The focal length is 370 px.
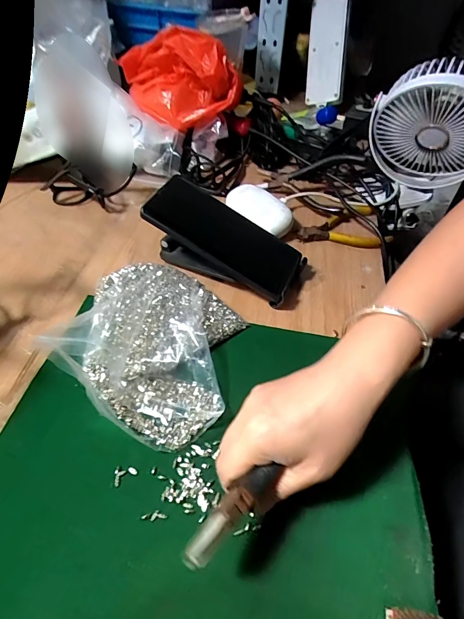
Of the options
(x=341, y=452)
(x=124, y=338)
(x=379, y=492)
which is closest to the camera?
(x=341, y=452)

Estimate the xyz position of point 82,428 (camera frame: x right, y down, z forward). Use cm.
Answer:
(-11.7, 9.3, 28.8)

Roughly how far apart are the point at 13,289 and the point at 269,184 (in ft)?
1.144

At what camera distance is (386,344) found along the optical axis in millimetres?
233

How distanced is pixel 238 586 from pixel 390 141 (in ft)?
1.773

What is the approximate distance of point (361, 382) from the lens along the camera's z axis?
0.222 meters

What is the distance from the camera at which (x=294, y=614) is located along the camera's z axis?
0.718 ft

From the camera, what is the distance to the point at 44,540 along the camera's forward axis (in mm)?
237

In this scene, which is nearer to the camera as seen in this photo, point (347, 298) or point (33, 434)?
point (33, 434)

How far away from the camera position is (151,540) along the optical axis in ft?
0.788

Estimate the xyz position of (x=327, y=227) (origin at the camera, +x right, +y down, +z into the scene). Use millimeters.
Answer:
(121, -104, 470)

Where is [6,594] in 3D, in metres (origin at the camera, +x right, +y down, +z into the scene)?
(-0.134, 0.169, 0.219)

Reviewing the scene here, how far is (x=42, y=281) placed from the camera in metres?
0.399

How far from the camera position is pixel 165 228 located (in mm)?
361

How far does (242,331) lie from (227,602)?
20.4cm

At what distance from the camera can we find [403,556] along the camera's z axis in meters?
0.239

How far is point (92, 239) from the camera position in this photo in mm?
447

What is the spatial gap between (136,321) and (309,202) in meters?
0.296

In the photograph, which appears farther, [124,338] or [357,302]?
[357,302]

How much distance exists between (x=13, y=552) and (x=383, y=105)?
1.916ft

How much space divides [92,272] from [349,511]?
33.4 centimetres

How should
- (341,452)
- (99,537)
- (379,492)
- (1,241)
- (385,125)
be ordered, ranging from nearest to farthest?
(341,452), (99,537), (379,492), (1,241), (385,125)

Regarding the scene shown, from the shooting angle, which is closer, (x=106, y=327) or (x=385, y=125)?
(x=106, y=327)
